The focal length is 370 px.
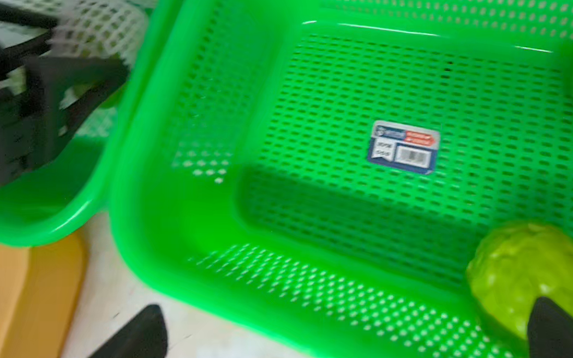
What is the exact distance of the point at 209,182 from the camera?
0.30 m

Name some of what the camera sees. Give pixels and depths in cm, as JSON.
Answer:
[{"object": "bare custard apple", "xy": [531, 274], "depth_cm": 18.9}, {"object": "yellow tray", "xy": [49, 307], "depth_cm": 34.6}]

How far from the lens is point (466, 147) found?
10.65 inches

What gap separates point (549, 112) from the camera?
251 millimetres

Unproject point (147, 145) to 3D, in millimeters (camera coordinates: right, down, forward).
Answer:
(-91, -23, 262)

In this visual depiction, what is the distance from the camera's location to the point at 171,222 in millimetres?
267

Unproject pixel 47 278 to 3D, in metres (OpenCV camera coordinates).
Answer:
(-0.186, 0.069, 0.338)

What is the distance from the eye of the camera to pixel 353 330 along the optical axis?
7.99 inches

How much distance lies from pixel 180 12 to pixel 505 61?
0.26 metres

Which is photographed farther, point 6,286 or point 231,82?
point 6,286

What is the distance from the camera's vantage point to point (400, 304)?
0.25m

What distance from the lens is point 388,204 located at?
286 mm

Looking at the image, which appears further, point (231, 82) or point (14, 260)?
point (14, 260)

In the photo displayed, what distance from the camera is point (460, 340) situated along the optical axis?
0.20m

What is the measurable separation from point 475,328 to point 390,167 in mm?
118

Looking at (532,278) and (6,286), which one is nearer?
(532,278)

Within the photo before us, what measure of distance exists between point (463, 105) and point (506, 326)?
0.503 feet

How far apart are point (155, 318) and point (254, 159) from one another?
0.773ft
